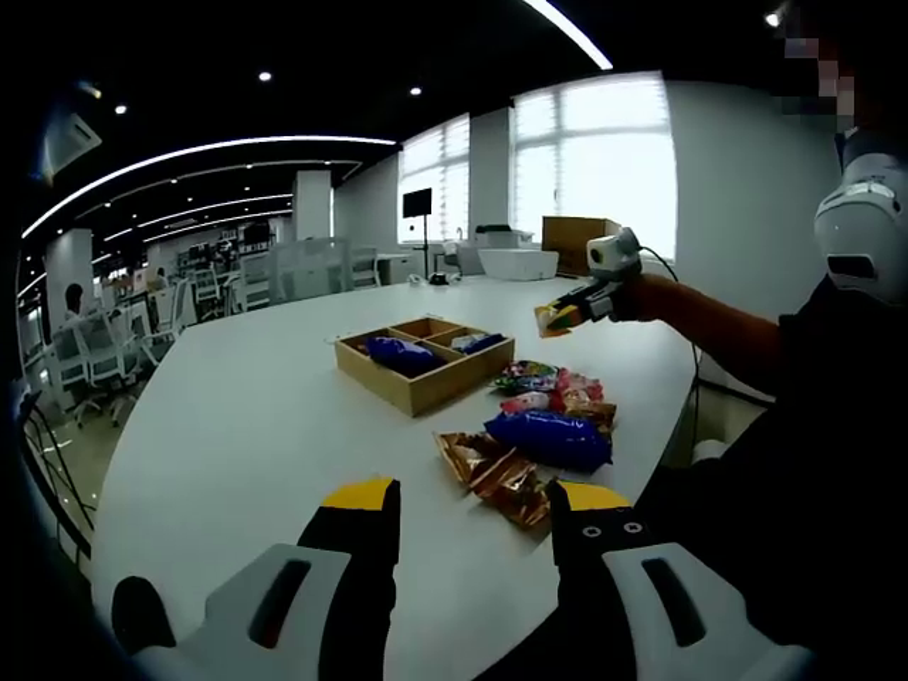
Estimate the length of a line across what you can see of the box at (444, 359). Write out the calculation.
Actual span ≈ 23.5 cm
Edges: (359, 381), (514, 342)
Span in the image = √((514 - 359)² + (381 - 342)²) = 160 px
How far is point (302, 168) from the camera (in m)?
4.198
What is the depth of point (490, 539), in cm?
18.0
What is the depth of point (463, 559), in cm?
16.3
